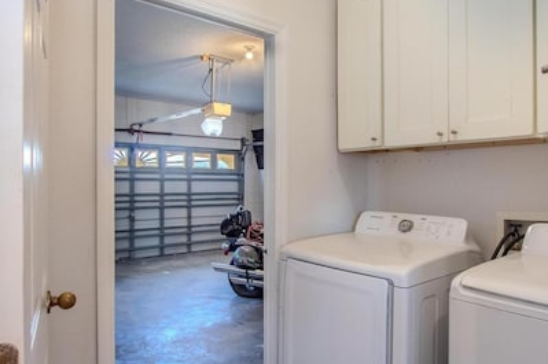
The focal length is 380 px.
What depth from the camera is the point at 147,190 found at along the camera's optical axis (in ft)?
22.5

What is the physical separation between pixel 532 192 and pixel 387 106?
0.80m

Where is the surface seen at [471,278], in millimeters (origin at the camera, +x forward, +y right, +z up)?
(1258, 665, -323)

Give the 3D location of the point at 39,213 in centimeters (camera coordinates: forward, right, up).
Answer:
(85, -51, -7)

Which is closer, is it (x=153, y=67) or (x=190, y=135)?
(x=153, y=67)

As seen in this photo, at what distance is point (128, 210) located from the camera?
660cm

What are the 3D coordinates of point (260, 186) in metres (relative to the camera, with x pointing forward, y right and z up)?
(7.73, -0.26, -0.09)

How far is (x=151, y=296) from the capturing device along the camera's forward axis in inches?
182

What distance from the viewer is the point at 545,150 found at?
1.73m

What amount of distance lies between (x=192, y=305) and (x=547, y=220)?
3516 mm

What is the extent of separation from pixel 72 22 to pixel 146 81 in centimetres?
417

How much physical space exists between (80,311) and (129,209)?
5460 millimetres

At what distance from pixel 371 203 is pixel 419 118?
2.38ft

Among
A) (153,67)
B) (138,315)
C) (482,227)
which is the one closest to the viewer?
(482,227)

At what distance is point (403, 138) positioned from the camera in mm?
1943

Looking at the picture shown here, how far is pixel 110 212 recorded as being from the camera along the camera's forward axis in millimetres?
1473

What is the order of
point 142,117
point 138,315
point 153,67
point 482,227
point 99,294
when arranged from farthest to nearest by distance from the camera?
1. point 142,117
2. point 153,67
3. point 138,315
4. point 482,227
5. point 99,294

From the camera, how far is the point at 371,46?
2.05 meters

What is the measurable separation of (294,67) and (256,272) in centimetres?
275

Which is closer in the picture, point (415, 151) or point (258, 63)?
point (415, 151)

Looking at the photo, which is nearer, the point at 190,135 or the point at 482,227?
the point at 482,227

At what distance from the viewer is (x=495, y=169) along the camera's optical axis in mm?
1901

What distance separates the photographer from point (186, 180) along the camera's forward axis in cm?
723
